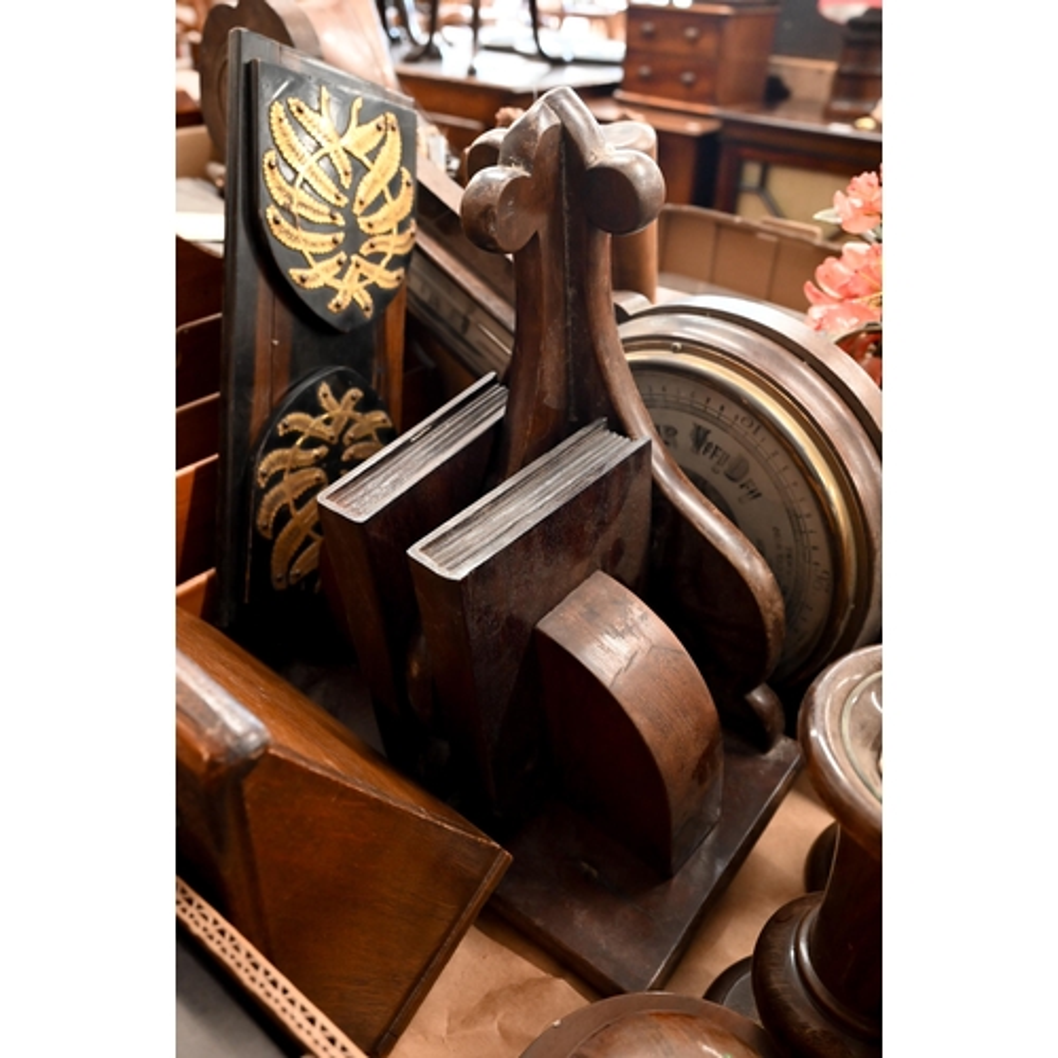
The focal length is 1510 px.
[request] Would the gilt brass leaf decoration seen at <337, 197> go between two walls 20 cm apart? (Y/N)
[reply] Y.
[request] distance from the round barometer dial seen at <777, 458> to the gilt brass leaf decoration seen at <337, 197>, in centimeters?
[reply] Best guess: 24.5 cm.
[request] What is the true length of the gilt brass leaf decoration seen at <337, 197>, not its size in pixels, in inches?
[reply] I'd put the gilt brass leaf decoration seen at <337, 197> at 4.6 in.
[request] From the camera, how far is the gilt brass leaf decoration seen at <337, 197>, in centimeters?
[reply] Roughly 72.7 cm from the viewpoint.
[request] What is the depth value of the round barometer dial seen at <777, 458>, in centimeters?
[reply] Maybe 72.0 cm.
